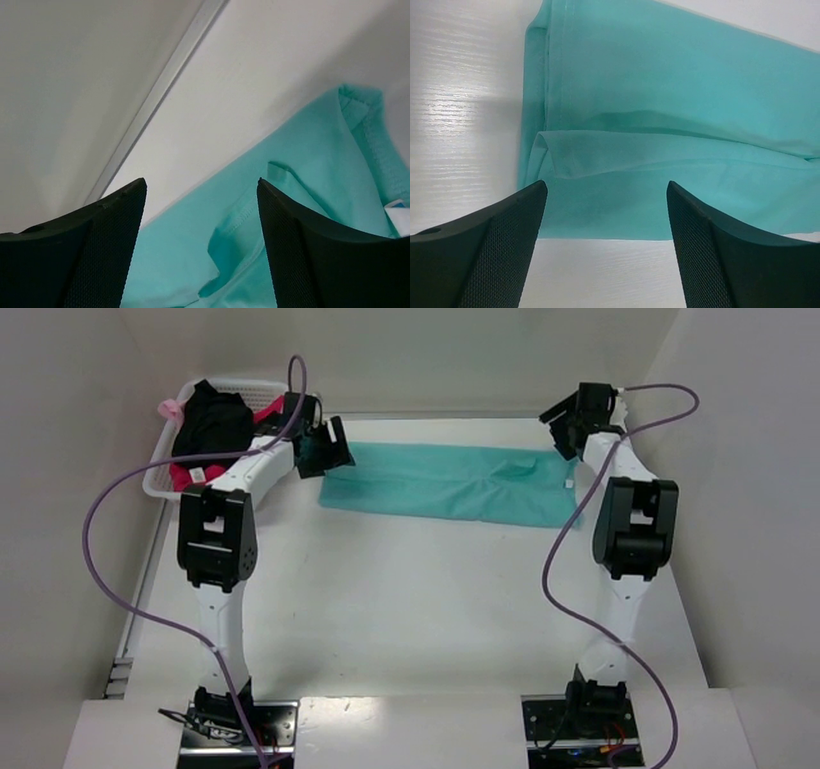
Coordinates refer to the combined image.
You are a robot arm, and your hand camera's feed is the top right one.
the teal t-shirt seen at 666,115 L-R distance from jaws: right by 5 cm
end effector approach offset of the teal t-shirt seen at 666,115: 8 cm
